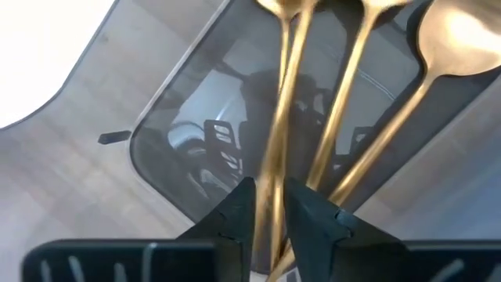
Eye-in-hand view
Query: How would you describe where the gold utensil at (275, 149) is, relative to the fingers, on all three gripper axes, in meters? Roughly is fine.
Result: 0.00 right, 0.01 up and 0.02 forward
